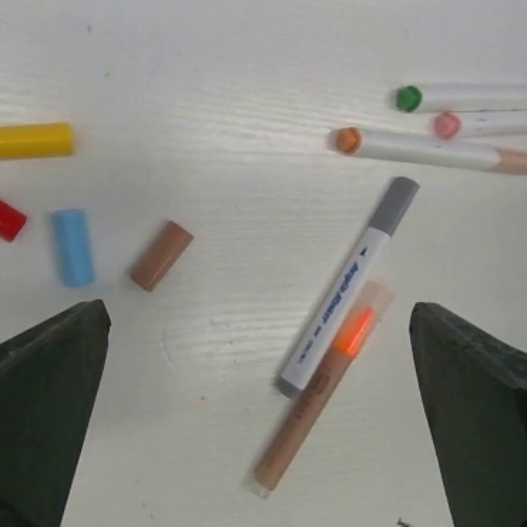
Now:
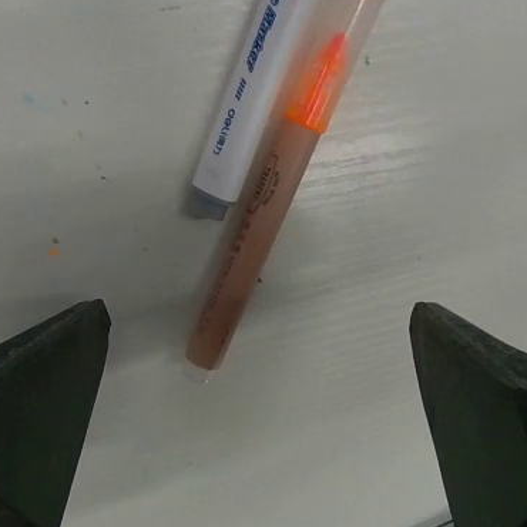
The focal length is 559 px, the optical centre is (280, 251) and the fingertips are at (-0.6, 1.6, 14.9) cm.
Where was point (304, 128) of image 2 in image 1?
[344, 355]
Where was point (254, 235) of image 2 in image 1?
[310, 410]
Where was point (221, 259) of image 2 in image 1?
[288, 422]
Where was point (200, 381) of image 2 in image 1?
[262, 497]
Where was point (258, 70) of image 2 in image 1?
[329, 322]
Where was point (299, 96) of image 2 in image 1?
[345, 337]
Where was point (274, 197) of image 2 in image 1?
[324, 390]
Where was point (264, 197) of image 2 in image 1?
[319, 389]
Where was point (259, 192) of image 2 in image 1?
[316, 386]
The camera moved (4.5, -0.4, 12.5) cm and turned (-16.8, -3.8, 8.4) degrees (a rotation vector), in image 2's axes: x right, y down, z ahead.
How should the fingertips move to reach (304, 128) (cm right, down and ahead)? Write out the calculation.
In image 1: (344, 355)
Lens distortion: small
Corrected for the turn = (344, 355) rotated by (16.8, 3.8, -8.4) degrees = (384, 177)
Shift in x = 384 - 304 = 80 px
Pixels from centre = 384 - 280 = 104 px
Depth = (focal length · move right - pixels from centre · move ahead) / shift = (559 · 4.5 - 104 · 12.5) / 80 = (2515.5 - 1300) / 80 = 1215.5 / 80 = 15.2 cm
Right of the camera = (x - centre x) · depth / focal length = (304 - 280) · 15.2 / 559 = 0.7 cm
Down from the camera = (y - centre y) · depth / focal length = (128 - 251) · 15.2 / 559 = -3.3 cm
Offset = (right, down, depth) - fingertips = (0.7, -3.3, 15.2) - (-0.6, 1.6, 14.9) = (1.3, -4.9, 0.3) cm
Between the fingers? no
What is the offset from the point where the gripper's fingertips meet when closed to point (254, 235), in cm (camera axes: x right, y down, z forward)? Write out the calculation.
In image 1: (310, 410)
Lens distortion: small
Corrected for the turn = (310, 410) rotated by (16.8, 3.8, -8.4) degrees = (356, 234)
Shift in x = 356 - 254 = 102 px
Pixels from centre = 356 - 280 = 76 px
Depth = (focal length · move right - pixels from centre · move ahead) / shift = (559 · 4.5 - 76 · 12.5) / 102 = (2515.5 - 950) / 102 = 1565.5 / 102 = 15.3 cm
Right of the camera = (x - centre x) · depth / focal length = (254 - 280) · 15.3 / 559 = -0.7 cm
Down from the camera = (y - centre y) · depth / focal length = (235 - 251) · 15.3 / 559 = -0.4 cm
Offset = (right, down, depth) - fingertips = (-0.7, -0.4, 15.3) - (-0.6, 1.6, 14.9) = (-0.1, -2.0, 0.4) cm
Between the fingers? no
